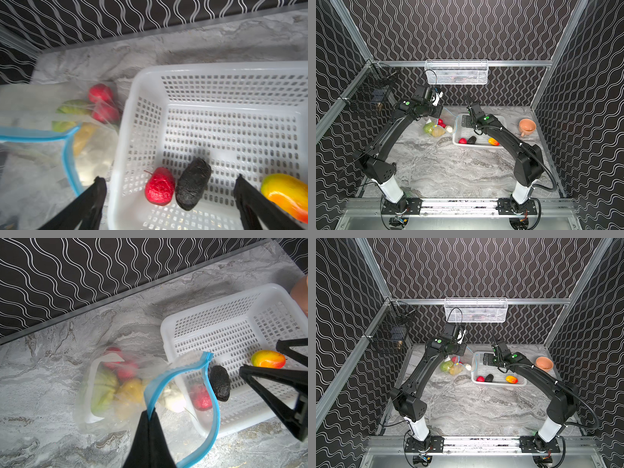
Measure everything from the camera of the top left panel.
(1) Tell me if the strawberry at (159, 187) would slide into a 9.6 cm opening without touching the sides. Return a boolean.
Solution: true
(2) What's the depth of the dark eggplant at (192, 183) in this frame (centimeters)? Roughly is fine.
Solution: 23 cm
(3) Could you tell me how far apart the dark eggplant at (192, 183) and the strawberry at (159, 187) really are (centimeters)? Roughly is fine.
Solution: 6 cm
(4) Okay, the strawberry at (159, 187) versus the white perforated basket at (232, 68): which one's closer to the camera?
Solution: the white perforated basket
